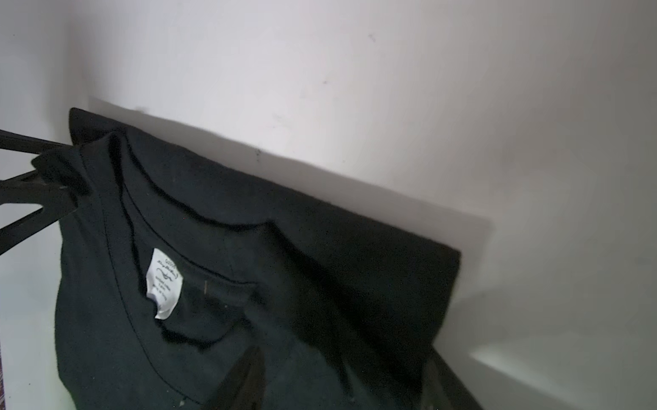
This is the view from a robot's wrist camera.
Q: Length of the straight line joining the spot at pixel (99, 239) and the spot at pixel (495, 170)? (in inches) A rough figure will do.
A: 9in
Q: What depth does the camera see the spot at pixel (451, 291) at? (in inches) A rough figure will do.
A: 3in
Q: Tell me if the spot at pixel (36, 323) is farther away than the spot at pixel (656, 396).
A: Yes
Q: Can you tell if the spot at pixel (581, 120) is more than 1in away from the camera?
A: Yes
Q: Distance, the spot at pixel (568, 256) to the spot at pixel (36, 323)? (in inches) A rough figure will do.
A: 20in
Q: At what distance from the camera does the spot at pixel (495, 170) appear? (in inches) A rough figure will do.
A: 3in
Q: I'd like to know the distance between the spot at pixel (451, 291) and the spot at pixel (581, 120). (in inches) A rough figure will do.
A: 2in
